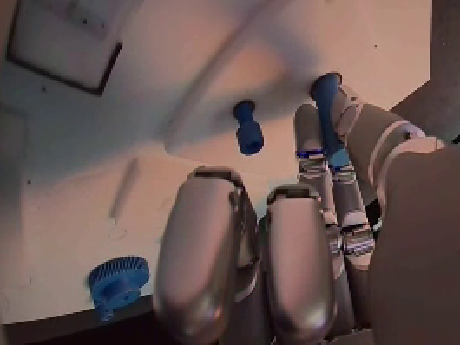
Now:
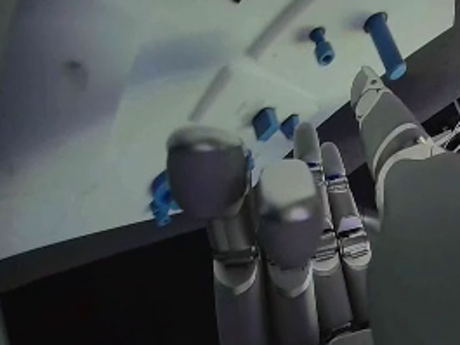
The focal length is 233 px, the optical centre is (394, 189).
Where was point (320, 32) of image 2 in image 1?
[246, 106]
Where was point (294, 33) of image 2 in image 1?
[211, 112]
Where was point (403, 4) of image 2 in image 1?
[363, 59]
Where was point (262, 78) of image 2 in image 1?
[186, 168]
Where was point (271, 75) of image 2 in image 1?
[196, 164]
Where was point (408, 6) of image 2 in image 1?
[370, 61]
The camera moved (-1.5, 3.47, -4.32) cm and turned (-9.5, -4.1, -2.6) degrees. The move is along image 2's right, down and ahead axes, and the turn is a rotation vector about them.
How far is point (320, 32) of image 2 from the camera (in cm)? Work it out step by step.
Match in image 1: (246, 106)
Lens distortion: too large to triangulate
Depth ≈ 14.4 cm
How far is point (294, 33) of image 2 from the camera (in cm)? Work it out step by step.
Match in image 1: (211, 112)
Lens distortion: too large to triangulate
Depth ≈ 13.6 cm
